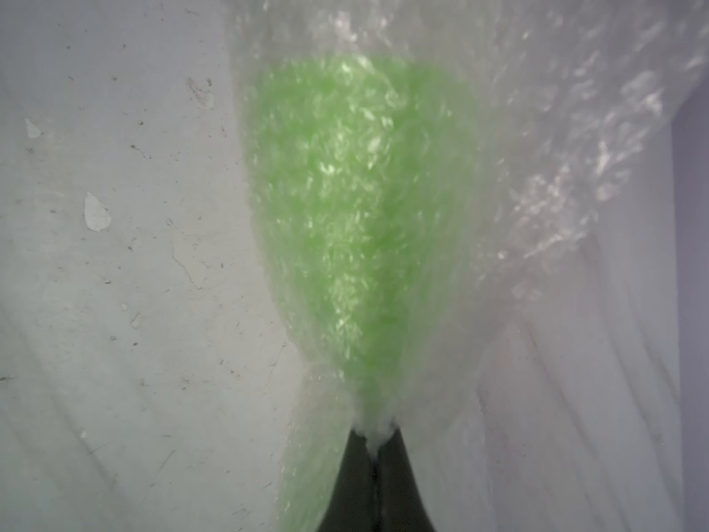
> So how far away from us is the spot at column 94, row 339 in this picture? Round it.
17 cm
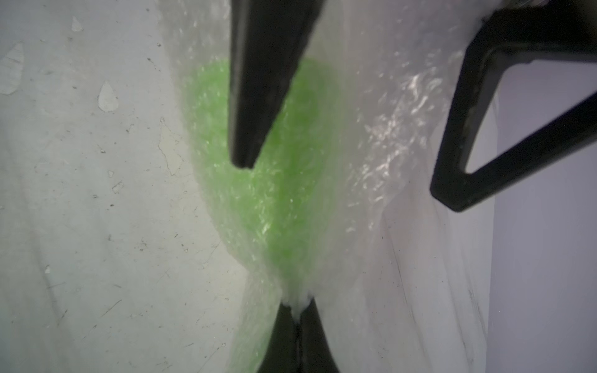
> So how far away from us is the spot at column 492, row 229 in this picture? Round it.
40 cm
